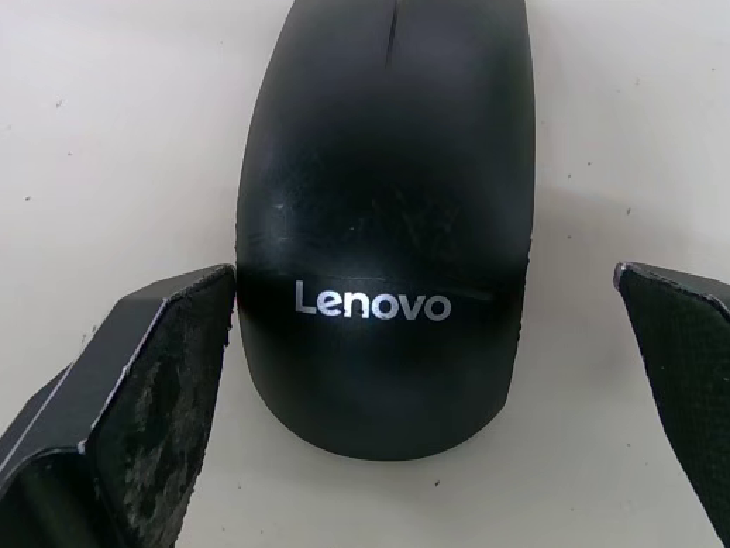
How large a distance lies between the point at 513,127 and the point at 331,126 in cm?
3.3

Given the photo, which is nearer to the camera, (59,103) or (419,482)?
(419,482)

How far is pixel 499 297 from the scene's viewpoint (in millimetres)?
91

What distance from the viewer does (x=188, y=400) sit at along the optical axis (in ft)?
0.252

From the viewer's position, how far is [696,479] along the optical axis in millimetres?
77

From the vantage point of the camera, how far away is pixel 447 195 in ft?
0.300

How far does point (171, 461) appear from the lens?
7.0cm

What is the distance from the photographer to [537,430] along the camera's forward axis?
0.097 m

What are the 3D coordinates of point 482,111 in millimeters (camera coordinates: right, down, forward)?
(21, -29, 98)

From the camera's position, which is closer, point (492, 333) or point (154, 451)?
point (154, 451)

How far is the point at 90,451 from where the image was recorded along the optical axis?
0.055 metres

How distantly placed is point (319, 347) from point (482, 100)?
5.3cm

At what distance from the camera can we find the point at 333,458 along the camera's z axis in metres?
0.104

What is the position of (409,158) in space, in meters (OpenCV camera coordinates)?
(0.008, -0.020, 0.094)

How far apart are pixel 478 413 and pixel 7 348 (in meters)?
0.097

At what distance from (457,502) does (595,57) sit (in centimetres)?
10.0

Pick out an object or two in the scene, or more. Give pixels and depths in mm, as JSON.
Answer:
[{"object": "cover", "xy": [386, 203], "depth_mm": 92}]

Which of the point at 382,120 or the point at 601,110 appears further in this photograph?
the point at 601,110
